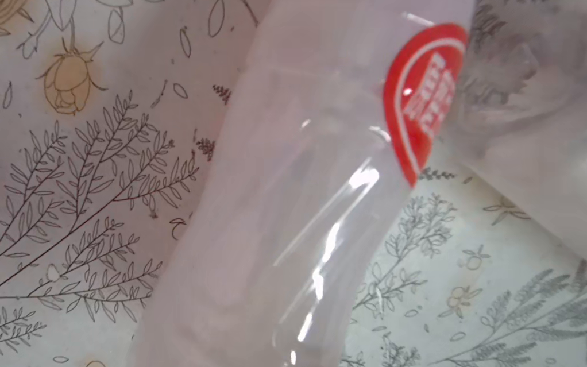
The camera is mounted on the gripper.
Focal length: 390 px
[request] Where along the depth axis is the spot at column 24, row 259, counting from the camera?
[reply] 123mm.
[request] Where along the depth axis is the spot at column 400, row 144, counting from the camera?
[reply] 99mm.
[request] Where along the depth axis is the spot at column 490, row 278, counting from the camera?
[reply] 188mm.
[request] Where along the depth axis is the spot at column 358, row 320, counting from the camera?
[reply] 173mm.
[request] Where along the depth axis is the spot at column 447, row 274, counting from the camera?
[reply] 182mm.
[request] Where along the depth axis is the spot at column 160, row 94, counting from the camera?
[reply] 130mm.
